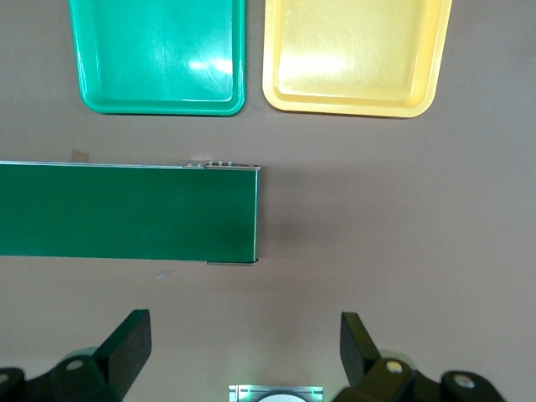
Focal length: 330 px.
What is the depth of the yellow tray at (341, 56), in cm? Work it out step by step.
True size ≈ 26.5 cm
Edges: (264, 58), (440, 58)
Size in the image = 440 - 264 = 176 px
Depth = focal length × true size / size in the image = 330 × 26.5 / 176 = 49.7 cm
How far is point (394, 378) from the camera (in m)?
0.099
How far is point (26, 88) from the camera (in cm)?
51.5
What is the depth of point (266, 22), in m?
0.468
